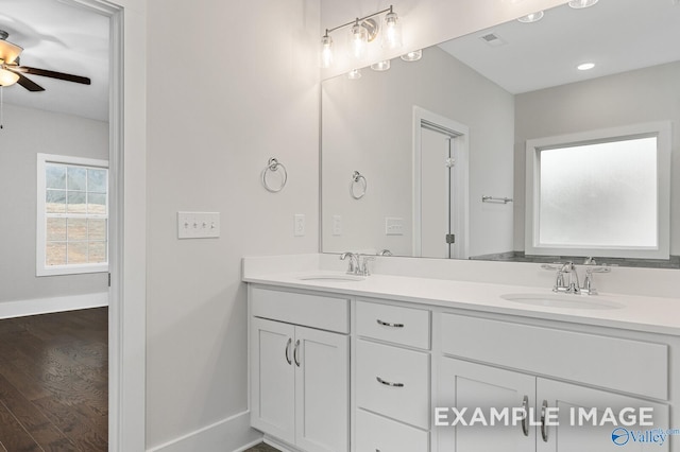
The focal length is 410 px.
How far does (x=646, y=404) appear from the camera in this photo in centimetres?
105

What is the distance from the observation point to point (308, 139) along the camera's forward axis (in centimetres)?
247

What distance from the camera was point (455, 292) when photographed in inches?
62.3

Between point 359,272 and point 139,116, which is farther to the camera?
point 359,272

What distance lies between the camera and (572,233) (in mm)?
1636

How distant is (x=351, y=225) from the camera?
2.44 meters

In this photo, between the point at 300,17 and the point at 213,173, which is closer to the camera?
the point at 213,173

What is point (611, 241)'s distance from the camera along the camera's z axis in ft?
5.10

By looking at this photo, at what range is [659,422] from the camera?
1034 millimetres

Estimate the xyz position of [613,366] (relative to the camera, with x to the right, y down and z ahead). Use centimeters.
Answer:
(74, 38, 109)

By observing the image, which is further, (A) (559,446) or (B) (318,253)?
(B) (318,253)

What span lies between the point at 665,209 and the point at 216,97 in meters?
1.95

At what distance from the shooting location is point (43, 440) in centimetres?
209

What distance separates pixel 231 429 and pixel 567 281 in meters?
1.68

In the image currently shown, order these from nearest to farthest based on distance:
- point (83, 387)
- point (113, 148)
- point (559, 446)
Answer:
point (559, 446) < point (113, 148) < point (83, 387)

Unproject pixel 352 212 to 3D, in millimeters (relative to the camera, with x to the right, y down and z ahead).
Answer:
(74, -80, 2441)

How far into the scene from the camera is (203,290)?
1927mm

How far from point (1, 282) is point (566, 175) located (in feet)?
19.6

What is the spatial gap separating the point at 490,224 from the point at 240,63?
4.89 feet

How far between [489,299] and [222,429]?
1426 mm

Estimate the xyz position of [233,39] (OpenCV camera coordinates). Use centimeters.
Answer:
(-55, -95, 207)

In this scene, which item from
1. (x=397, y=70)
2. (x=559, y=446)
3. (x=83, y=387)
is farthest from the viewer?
(x=83, y=387)

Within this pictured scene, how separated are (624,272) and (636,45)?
852 millimetres
